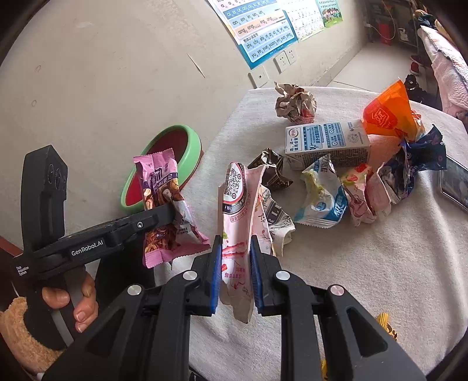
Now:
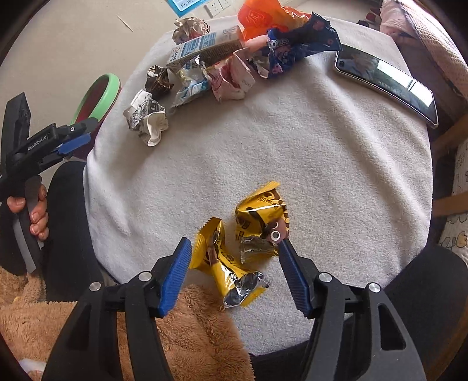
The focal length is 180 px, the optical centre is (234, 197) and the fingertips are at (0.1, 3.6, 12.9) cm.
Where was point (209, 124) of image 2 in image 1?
[340, 249]
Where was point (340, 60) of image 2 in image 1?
[443, 179]
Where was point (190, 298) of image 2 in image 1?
out of view
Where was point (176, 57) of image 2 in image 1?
[299, 147]
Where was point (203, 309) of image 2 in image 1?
out of view
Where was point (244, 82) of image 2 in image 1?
[383, 212]
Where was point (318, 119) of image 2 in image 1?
[426, 250]
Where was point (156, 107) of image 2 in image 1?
[279, 214]
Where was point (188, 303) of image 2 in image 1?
out of view
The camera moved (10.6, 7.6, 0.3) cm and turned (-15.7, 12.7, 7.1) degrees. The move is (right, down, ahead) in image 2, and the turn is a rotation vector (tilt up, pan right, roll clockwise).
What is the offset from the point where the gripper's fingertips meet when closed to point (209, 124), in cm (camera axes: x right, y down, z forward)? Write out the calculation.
Same point in image 1: (340, 249)
Lens distortion: too large to triangulate
Depth by eye ≈ 19.2 cm
Right of the camera ≈ -2.8 cm
Down from the camera ≈ -8.3 cm
From the fingertips = (right, down, depth) - fingertips = (-2.8, -8.3, 19.2) - (0.1, 3.6, 12.9) = (-2.9, -11.9, 6.3) cm
Would closing now pinch that exact spot? no
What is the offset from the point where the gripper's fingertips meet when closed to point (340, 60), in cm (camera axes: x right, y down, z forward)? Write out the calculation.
Same point in image 1: (443, 179)
Lens distortion: too large to triangulate
Depth by eye ≈ 14.6 cm
Right of the camera ≈ 13.2 cm
Down from the camera ≈ -17.1 cm
From the fingertips = (right, down, depth) - fingertips = (13.2, -17.1, 14.6) - (0.1, 3.6, 12.9) = (13.1, -20.7, 1.7) cm
Would closing now pinch that exact spot? no
